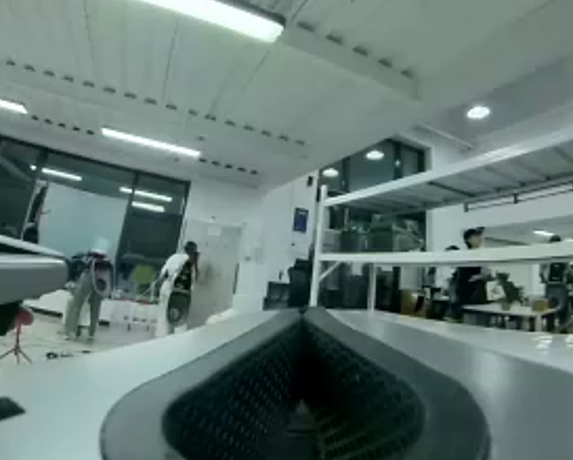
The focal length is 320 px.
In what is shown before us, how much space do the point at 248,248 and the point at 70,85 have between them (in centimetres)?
361.5

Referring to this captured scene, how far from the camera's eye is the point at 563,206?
5611 millimetres

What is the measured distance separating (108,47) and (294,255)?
14.971ft

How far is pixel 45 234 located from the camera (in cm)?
459.9

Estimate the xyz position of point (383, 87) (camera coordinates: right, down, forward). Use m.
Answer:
(0.743, -1.070, 2.185)

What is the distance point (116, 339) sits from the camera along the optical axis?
13.473 ft

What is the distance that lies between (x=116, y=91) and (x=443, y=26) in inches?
131.54

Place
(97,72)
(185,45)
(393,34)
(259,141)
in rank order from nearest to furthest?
(393,34)
(185,45)
(97,72)
(259,141)

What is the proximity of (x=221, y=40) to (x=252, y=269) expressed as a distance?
3.856 metres

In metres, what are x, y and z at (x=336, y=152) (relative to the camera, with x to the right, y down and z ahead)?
(0.601, -0.912, 3.664)

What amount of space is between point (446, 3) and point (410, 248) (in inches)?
63.25

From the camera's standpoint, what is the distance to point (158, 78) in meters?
2.788

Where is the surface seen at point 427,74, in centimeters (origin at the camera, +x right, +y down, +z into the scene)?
(116.7, -123.9, 224.8)

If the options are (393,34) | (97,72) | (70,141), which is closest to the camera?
(393,34)

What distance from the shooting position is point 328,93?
2.755m

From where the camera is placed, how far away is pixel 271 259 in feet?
18.989

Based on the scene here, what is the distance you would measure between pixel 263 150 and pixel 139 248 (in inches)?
112.83

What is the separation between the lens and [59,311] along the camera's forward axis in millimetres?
4353

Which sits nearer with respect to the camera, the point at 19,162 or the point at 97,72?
the point at 97,72

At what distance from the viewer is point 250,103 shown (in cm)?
314.5

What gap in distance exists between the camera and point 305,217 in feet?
20.218

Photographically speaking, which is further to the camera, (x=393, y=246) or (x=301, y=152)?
(x=301, y=152)
